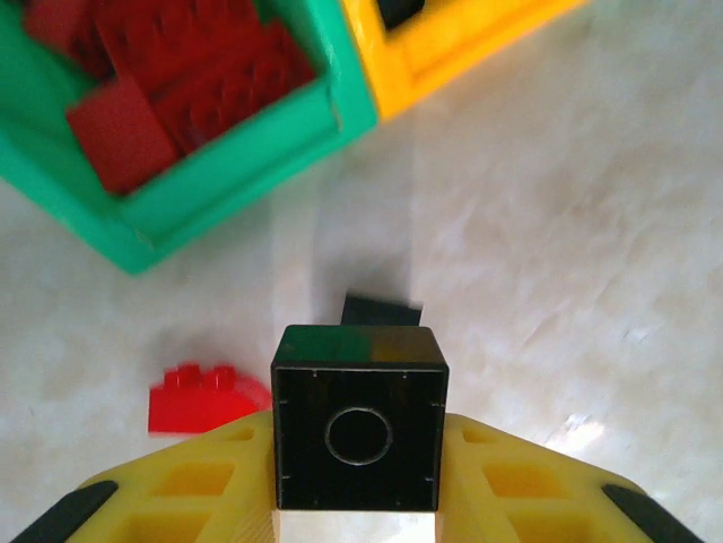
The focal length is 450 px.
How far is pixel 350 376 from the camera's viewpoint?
79mm

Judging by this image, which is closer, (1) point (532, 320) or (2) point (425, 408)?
(2) point (425, 408)

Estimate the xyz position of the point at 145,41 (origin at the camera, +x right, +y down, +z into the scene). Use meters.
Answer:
(-0.088, -0.099, 0.186)

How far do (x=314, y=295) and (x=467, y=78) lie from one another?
0.129 metres

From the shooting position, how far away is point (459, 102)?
0.216m

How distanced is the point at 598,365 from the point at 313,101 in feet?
0.588

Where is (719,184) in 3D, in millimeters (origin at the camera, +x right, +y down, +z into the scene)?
(182, -45, 220)

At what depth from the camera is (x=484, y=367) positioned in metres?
0.212

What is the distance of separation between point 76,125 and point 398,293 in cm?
15.3

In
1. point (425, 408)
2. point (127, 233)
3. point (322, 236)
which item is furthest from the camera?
point (322, 236)

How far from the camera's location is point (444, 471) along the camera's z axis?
83 millimetres

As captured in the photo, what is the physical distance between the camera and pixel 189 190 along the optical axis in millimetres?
169

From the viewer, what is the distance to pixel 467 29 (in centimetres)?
17.6

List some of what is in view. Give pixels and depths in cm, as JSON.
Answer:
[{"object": "held brick", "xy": [358, 434], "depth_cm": 8.2}]

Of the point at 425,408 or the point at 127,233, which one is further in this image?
the point at 127,233

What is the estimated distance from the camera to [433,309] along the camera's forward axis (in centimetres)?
21.2

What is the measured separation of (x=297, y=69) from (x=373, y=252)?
0.286 ft

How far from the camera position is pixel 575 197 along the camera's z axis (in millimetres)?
217
